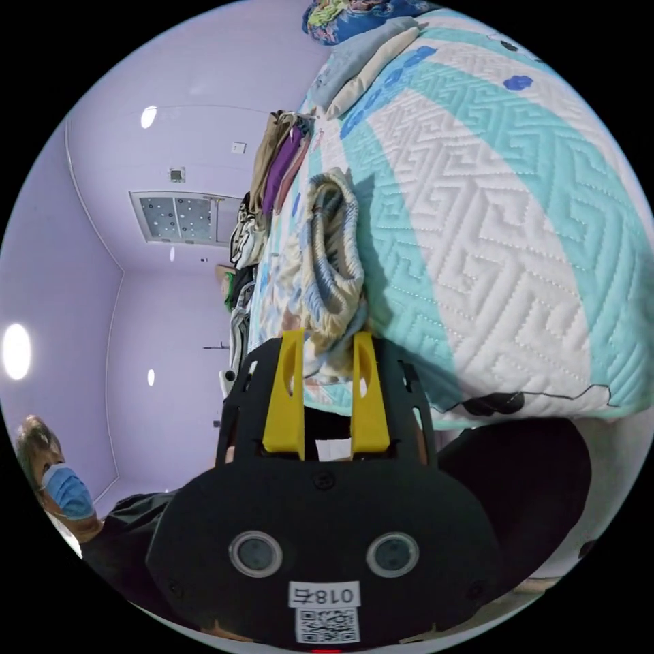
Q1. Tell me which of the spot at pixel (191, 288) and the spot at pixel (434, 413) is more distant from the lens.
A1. The spot at pixel (191, 288).

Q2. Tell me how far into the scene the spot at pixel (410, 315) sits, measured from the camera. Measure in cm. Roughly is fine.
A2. 13cm.

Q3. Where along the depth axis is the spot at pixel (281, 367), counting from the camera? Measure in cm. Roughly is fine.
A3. 9cm.

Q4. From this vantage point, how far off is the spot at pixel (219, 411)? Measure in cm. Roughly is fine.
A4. 249cm.

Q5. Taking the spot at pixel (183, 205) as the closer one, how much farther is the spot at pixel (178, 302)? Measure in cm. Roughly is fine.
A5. 109cm.

